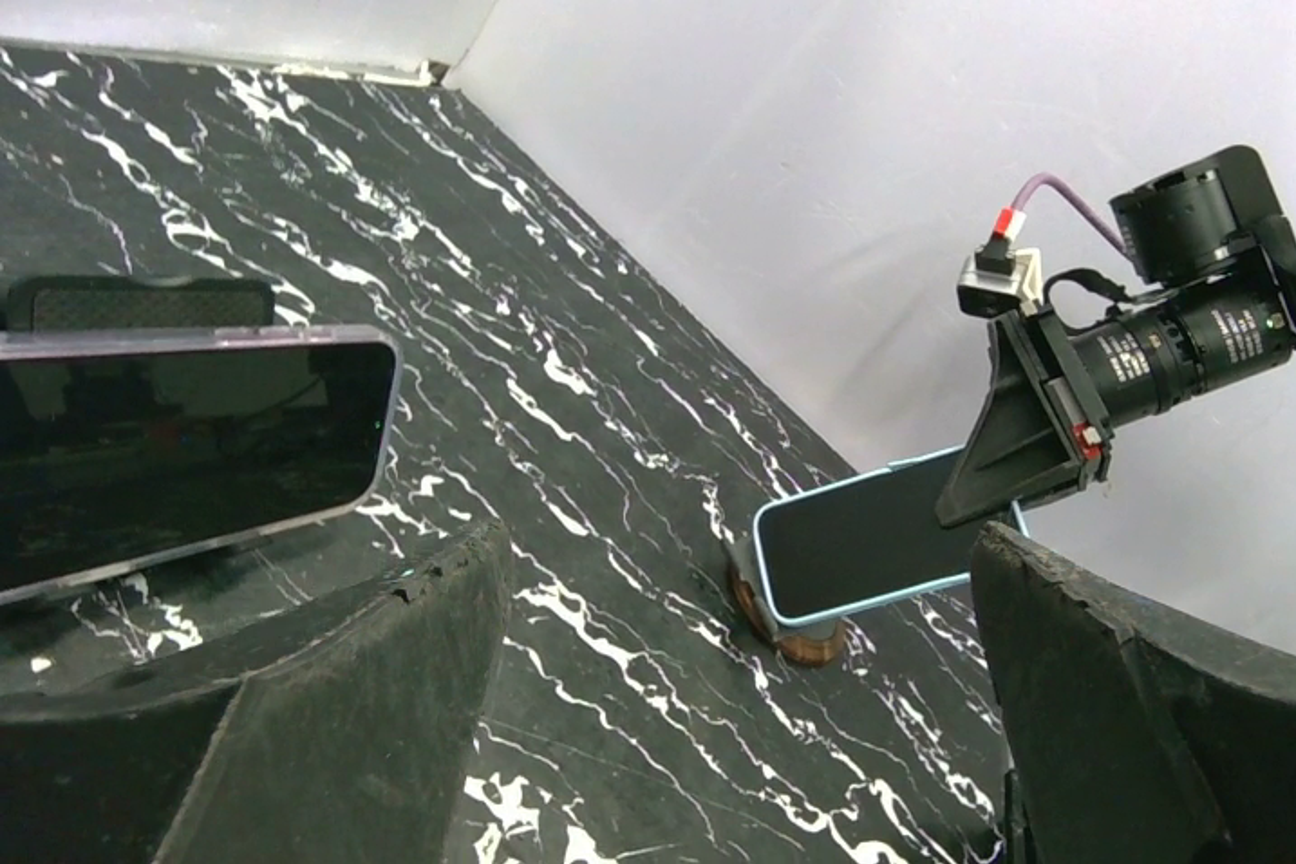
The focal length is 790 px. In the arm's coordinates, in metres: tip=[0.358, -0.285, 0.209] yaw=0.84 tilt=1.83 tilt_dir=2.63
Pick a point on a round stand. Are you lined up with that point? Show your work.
Round stand: pixel (812, 646)
Going straight down, the gripper lands: below the image
Offset right in the image: about 0.199 m
Offset up in the image: about 0.228 m
Image right, in the arm's axes = (cos(yaw), sin(yaw)) = (cos(0.84), sin(0.84)) = (0.667, 0.745)
Image up, in the arm's axes = (-sin(yaw), cos(yaw)) = (-0.745, 0.667)
Move = offset right * image right + offset up * image up = 0.199 * (0.667, 0.745) + 0.228 * (-0.745, 0.667) = (-0.037, 0.300) m
Goal = tip + move = (0.358, -0.285) + (-0.037, 0.300) = (0.321, 0.015) m
Distance to move = sqrt((-0.037)^2 + 0.300^2) = 0.302 m
Lined up (within 0.02 m)? 0.302 >= 0.02, so no
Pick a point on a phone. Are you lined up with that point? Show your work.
Phone: pixel (194, 441)
Going straight down, the gripper lands: below the image
Offset right in the image: about -0.111 m
Offset up in the image: about 0.087 m
Image right, in the arm's axes = (cos(yaw), sin(yaw)) = (cos(0.84), sin(0.84)) = (0.667, 0.745)
Image up, in the arm's axes = (-sin(yaw), cos(yaw)) = (-0.745, 0.667)
Move = offset right * image right + offset up * image up = -0.111 * (0.667, 0.745) + 0.087 * (-0.745, 0.667) = (-0.139, -0.025) m
Goal = tip + move = (0.358, -0.285) + (-0.139, -0.025) = (0.219, -0.310) m
Distance to move = sqrt((-0.139)^2 + (-0.025)^2) = 0.141 m
Lined up (within 0.02 m)? 0.141 >= 0.02, so no
